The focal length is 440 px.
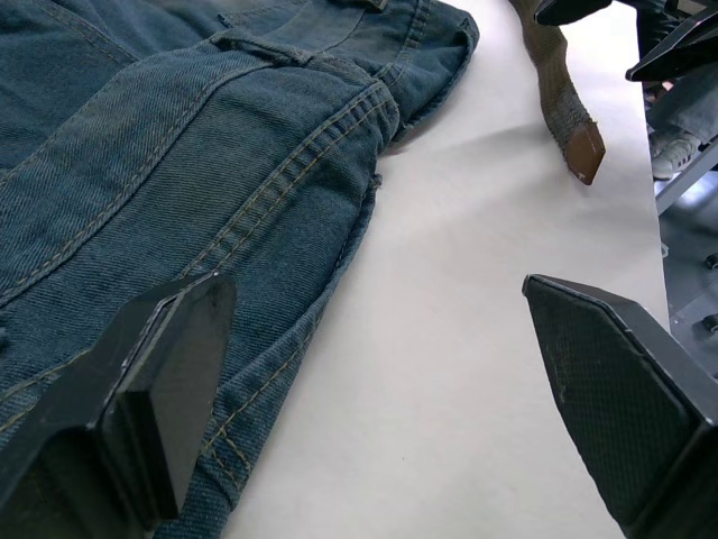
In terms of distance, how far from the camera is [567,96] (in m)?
0.31

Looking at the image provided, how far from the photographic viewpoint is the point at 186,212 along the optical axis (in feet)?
0.59

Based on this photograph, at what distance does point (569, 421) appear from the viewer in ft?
0.28

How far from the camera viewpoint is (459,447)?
6.16 inches

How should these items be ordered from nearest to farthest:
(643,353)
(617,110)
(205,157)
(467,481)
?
(643,353), (467,481), (205,157), (617,110)

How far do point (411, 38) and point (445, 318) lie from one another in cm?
24.6

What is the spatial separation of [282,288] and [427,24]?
11.06 inches

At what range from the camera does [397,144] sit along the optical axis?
10.54 inches

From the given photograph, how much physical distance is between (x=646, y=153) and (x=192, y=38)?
33.2cm

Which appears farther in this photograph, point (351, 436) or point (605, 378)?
point (351, 436)

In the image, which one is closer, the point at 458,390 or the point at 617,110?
the point at 458,390

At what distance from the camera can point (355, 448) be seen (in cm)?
14.9

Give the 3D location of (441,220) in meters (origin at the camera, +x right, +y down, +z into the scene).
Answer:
(0.043, -0.025, 0.229)

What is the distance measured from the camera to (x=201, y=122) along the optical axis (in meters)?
0.20

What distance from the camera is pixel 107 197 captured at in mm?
180

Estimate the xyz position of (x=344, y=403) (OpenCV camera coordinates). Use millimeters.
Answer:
(-5, 48, 158)

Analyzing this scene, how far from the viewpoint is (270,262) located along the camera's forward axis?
0.578ft

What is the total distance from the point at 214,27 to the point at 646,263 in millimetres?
305

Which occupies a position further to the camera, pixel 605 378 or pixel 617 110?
pixel 617 110

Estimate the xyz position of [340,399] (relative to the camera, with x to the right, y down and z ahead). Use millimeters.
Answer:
(-7, 47, 159)

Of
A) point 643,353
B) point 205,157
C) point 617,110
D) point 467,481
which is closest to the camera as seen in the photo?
point 643,353

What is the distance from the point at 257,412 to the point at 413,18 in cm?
32.8

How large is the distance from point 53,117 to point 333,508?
220mm
